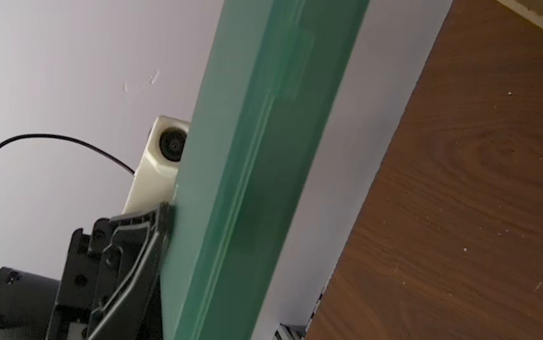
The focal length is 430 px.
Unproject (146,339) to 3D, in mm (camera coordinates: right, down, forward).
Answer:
(-65, 81, 219)

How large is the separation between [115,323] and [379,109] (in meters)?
0.539

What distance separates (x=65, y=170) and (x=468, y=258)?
0.494 meters

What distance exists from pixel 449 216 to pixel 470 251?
4.8 cm

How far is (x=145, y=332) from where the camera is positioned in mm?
219

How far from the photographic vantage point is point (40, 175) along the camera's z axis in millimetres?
558

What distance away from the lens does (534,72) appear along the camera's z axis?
1.561 feet

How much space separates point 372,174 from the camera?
0.686 m

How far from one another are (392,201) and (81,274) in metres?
0.443

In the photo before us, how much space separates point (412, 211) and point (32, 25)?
1.756 feet

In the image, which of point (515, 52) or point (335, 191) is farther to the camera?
point (335, 191)

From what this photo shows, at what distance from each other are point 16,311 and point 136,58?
15.04 inches

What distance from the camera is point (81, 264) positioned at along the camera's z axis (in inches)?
9.55

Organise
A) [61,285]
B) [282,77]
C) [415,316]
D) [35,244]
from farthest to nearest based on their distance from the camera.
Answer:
[35,244] > [415,316] > [61,285] > [282,77]

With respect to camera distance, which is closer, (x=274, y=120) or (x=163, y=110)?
(x=274, y=120)

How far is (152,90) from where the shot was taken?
580mm

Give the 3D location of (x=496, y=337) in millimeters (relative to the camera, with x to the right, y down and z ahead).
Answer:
(183, 129, 414)

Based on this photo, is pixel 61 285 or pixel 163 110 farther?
pixel 163 110

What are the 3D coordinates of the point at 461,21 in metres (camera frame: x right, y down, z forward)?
(0.243, -0.184, 0.603)

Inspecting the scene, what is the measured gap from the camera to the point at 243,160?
0.124m

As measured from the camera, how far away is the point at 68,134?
55.9 cm

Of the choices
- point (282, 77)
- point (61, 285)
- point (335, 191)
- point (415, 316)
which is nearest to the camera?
point (282, 77)

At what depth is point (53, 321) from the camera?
0.235 metres
